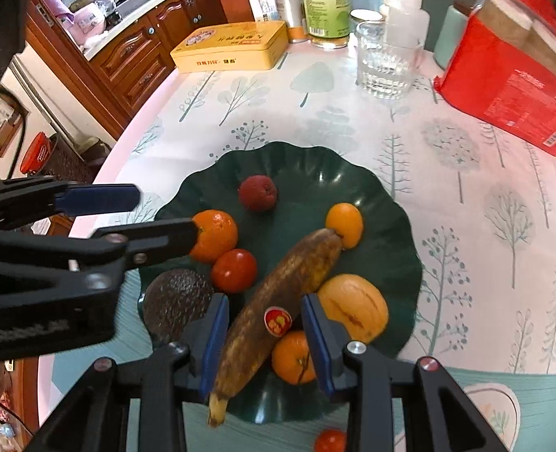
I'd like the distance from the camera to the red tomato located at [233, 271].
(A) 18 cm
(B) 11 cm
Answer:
(A)
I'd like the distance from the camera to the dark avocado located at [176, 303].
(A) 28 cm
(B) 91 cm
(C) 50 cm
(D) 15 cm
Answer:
(D)
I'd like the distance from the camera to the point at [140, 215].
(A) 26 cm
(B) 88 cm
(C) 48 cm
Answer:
(A)
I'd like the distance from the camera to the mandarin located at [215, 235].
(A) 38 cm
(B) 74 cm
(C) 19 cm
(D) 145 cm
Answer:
(C)
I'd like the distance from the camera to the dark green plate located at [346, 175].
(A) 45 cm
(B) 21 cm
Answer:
(B)
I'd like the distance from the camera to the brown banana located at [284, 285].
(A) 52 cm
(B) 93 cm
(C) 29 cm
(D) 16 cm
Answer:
(D)
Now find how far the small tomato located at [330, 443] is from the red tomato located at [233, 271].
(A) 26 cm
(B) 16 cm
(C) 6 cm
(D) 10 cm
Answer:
(B)
